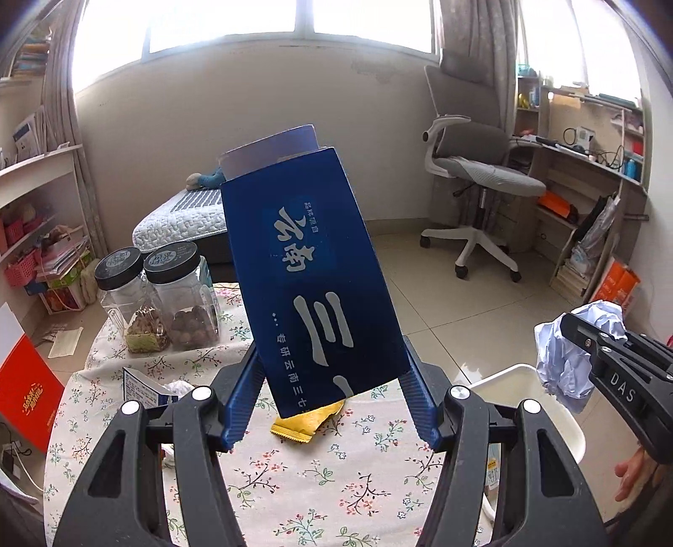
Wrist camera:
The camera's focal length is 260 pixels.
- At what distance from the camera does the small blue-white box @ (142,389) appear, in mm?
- The small blue-white box @ (142,389) appears at a camera distance of 252 mm.
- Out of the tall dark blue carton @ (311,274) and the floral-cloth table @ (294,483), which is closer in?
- Looking at the tall dark blue carton @ (311,274) and the floral-cloth table @ (294,483), the camera sits closer to the tall dark blue carton.
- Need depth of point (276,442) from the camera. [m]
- From the lens, point (276,442) is about 0.264 m away.
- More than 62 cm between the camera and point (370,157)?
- yes
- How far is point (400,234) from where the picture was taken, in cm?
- Along the camera's viewing axis, point (400,234) is 144.7 cm out.
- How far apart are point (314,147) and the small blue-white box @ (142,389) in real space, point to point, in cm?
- Going straight from point (314,147) to the small blue-white box @ (142,389) covers 34.7 cm.
